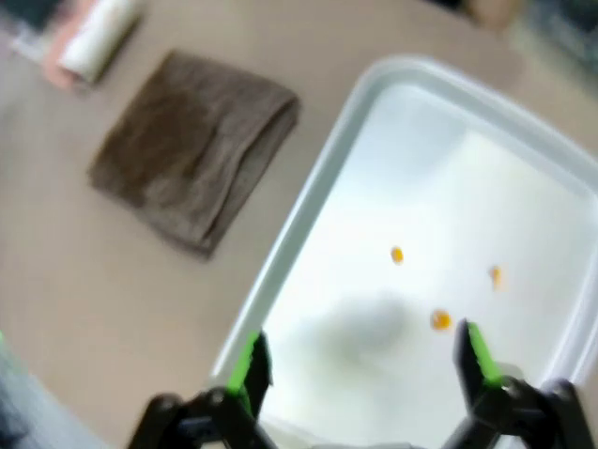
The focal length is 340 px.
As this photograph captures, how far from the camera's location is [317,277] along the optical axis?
0.888 feet

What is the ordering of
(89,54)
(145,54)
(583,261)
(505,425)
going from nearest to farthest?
(505,425)
(583,261)
(89,54)
(145,54)

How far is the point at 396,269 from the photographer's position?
264mm

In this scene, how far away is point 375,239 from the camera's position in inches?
10.60

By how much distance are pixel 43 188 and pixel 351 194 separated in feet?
1.124

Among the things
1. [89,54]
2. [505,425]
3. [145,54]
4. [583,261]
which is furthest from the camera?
[145,54]

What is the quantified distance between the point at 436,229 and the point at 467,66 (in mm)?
167

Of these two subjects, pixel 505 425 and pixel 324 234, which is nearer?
pixel 505 425

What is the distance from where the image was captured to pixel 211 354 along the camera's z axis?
273 millimetres

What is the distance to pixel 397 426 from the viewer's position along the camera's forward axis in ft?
0.805

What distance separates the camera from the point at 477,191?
0.264 metres

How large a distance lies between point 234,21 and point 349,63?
134 millimetres

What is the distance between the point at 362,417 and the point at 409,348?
71 millimetres

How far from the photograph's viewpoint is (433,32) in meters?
0.289

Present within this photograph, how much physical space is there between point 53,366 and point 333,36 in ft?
1.526

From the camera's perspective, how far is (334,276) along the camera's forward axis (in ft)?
0.883

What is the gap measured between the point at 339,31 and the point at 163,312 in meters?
0.312

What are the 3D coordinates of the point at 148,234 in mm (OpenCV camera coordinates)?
(-138, 8, 294)

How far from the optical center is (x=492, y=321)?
0.810 feet

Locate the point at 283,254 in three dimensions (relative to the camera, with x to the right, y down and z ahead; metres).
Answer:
(-0.011, 0.022, 0.260)

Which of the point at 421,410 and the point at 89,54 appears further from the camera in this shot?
the point at 89,54

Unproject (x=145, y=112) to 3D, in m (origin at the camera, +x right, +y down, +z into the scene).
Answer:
(-0.147, -0.109, 0.298)

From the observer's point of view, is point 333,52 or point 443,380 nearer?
point 443,380
